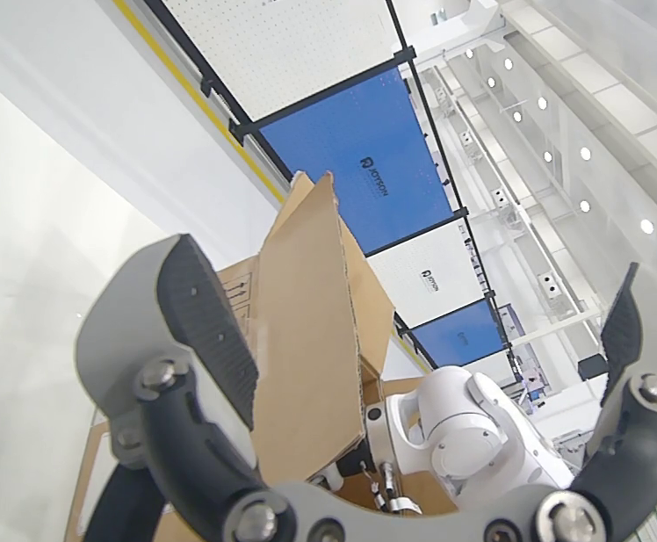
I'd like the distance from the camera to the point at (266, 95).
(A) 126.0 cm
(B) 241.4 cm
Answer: B
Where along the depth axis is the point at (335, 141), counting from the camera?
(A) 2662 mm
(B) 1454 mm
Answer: A
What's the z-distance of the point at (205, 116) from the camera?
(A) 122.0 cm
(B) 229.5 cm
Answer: B
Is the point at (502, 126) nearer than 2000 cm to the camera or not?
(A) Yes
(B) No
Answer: A
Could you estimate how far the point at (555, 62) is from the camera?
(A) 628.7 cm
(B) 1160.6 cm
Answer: A
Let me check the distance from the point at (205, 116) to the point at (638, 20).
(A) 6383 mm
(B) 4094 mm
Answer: A
